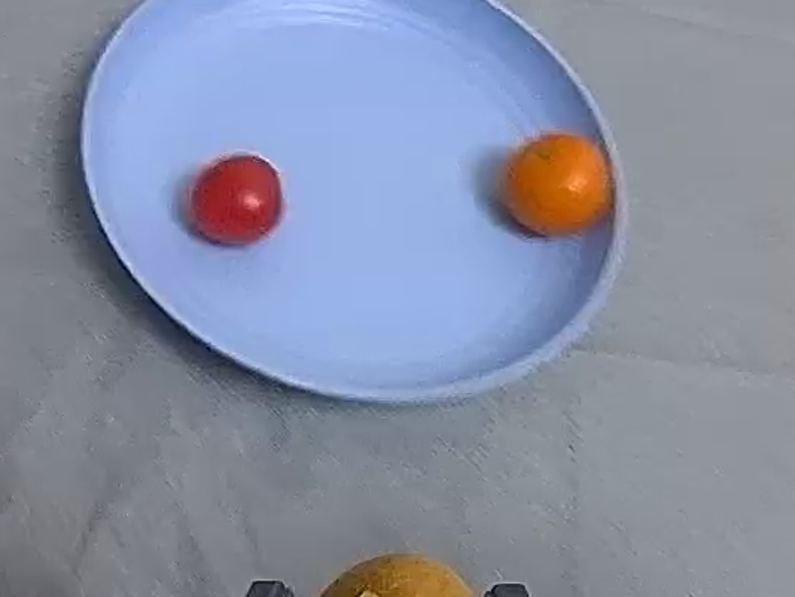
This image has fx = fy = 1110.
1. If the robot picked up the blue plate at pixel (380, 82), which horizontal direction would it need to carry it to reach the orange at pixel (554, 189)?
Right.
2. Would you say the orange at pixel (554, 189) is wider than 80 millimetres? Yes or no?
No.
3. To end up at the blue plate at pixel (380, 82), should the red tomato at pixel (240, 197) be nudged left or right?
Right.
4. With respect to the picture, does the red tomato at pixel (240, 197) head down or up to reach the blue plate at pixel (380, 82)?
Up.
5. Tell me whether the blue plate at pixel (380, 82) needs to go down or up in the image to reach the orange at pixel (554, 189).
Down.
